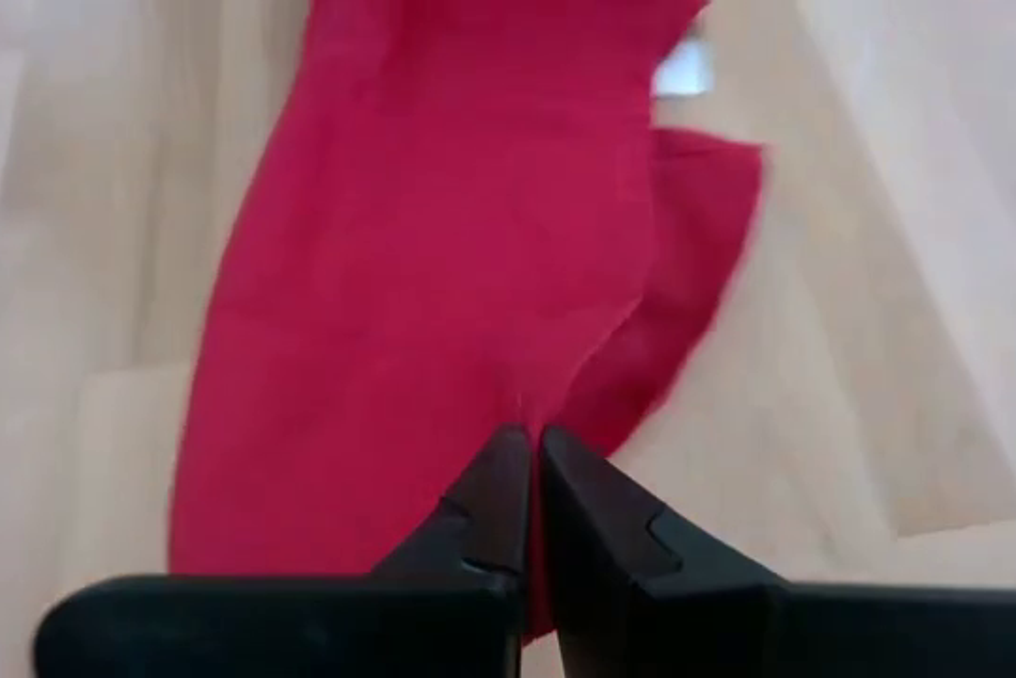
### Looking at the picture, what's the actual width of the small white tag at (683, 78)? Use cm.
Maybe 2.3 centimetres.

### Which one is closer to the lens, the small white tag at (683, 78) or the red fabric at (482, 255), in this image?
I'd say the red fabric.

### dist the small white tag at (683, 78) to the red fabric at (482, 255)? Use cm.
Approximately 13.2 centimetres.

